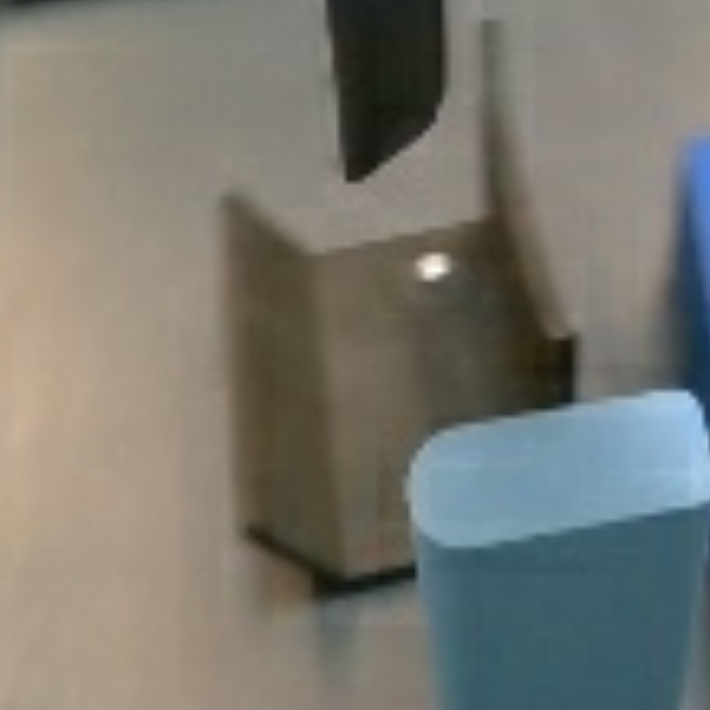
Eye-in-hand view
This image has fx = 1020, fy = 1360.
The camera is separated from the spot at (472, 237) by 41.4 cm.
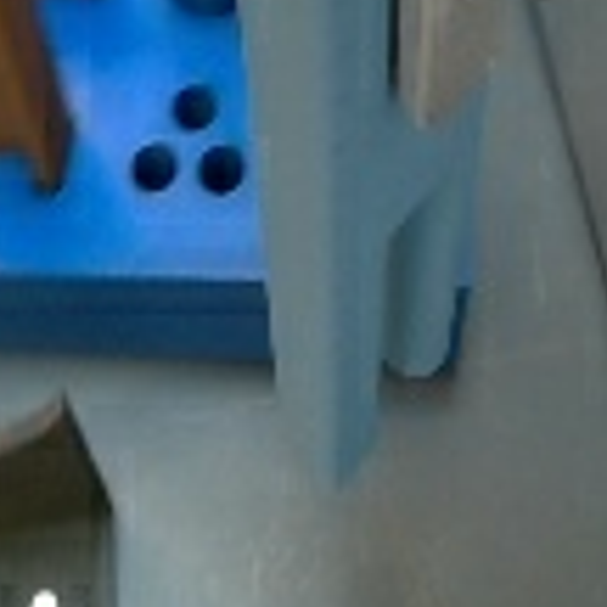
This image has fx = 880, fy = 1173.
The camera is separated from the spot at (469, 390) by 35.9 cm.
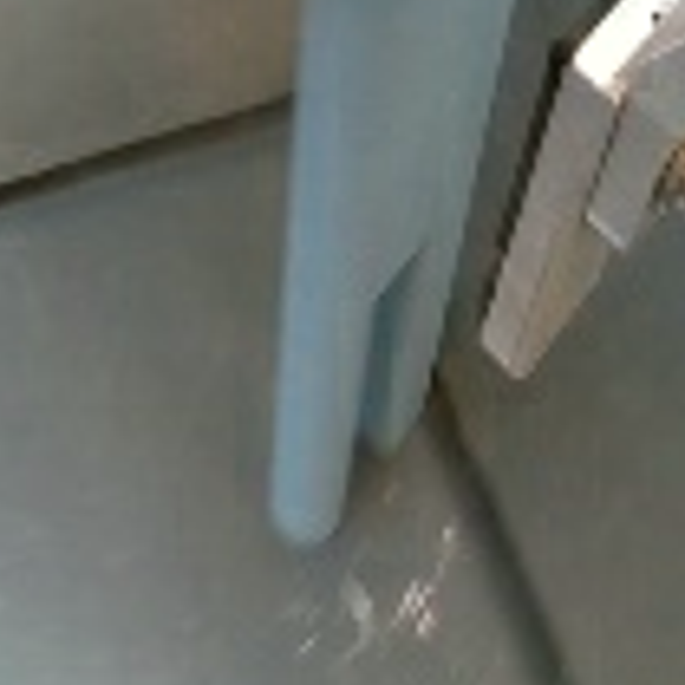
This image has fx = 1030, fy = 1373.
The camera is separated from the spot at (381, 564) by 27.9 cm.
